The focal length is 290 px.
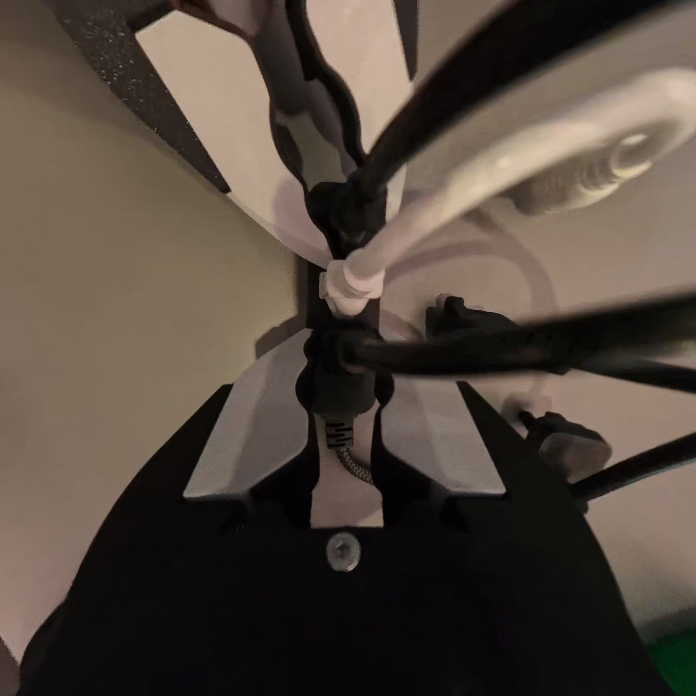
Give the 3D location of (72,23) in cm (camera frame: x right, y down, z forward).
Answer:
(-6.6, -7.8, 7.0)

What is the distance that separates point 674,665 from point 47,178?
50.2cm

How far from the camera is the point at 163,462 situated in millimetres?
70

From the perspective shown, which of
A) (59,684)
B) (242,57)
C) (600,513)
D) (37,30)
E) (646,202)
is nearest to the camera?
(59,684)

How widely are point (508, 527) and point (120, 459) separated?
0.203 meters

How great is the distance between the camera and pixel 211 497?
0.206ft

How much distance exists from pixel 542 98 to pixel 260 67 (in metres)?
0.175

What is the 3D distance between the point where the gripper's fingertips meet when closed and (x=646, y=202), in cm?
21.2

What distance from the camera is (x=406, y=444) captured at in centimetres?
7.4

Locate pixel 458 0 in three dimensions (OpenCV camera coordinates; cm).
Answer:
(6.0, -18.9, 15.9)

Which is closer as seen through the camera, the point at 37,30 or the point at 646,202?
the point at 37,30

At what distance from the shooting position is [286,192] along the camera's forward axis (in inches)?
4.24

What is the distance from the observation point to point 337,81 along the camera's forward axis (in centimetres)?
9.5

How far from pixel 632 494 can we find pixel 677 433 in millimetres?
54

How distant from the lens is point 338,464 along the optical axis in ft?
0.609

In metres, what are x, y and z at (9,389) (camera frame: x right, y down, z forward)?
(-0.187, 0.023, 0.161)

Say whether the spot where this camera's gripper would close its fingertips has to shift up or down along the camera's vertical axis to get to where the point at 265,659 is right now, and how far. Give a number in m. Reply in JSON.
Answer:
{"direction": "down", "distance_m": 0.048}

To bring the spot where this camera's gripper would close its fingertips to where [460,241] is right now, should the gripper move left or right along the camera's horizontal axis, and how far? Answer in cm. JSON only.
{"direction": "right", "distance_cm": 6.9}

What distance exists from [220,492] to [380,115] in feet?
0.417

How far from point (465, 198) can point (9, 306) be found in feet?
0.743

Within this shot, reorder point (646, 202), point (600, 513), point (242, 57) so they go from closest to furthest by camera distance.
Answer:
point (242, 57), point (646, 202), point (600, 513)

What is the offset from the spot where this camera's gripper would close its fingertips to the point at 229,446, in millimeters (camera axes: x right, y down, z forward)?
(-29, 31, -71)

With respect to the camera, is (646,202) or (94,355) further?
(646,202)

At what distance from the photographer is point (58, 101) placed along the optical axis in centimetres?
14.7

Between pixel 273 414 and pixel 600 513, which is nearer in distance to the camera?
pixel 273 414

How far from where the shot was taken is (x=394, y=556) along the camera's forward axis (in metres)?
0.049

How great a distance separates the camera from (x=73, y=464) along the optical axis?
0.554ft
